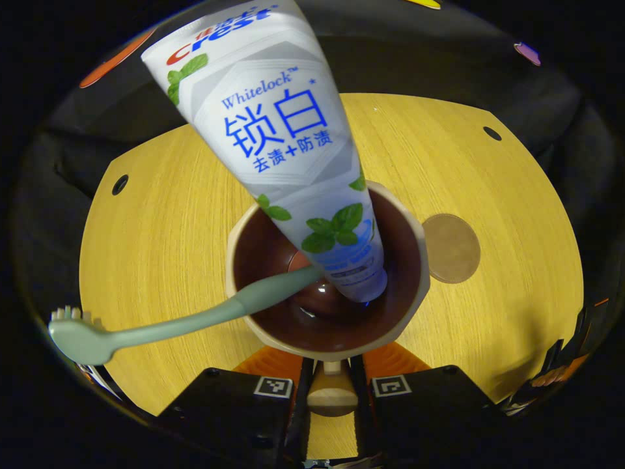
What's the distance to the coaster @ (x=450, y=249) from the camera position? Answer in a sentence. The distance between the lens and the coaster @ (x=450, y=249) is 196 millimetres.
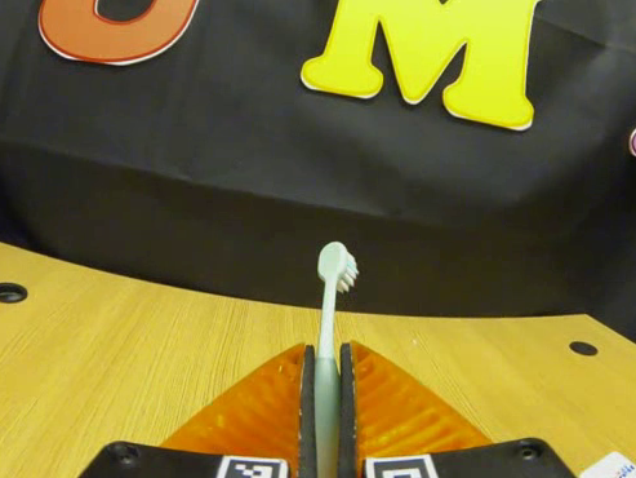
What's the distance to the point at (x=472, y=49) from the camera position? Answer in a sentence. The distance between the lens and the point at (x=472, y=49) is 501 millimetres.
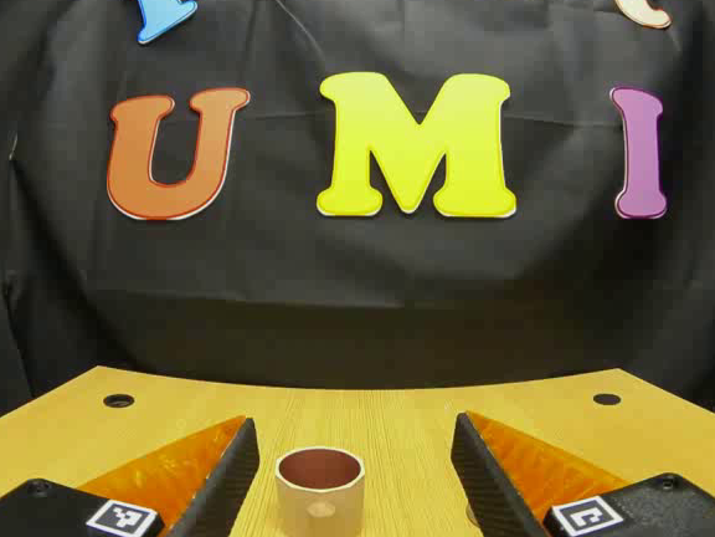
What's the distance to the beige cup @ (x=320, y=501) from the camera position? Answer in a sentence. The distance between the lens and the beige cup @ (x=320, y=501) is 258 millimetres.
